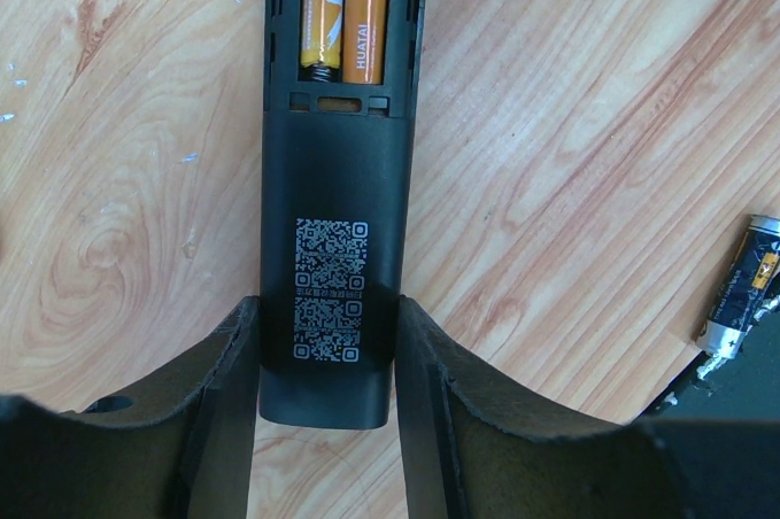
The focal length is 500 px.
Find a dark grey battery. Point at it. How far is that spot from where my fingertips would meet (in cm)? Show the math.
Where the fingertips would meet: at (330, 306), depth ≈ 14.9 cm
Dark grey battery: at (771, 232), depth ≈ 13.7 cm
Forward = object depth - fingertip depth = 13.7 - 14.9 = -1.2 cm
Right of the fingertips ≈ 12.3 cm
Down from the fingertips ≈ -2.2 cm
Distance = √(forward² + right² + down²) = √((-1.2)² + 12.3² + (-2.2)²) = 12.6 cm
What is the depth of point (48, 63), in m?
0.139
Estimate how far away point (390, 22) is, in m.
0.123
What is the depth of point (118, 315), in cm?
15.5
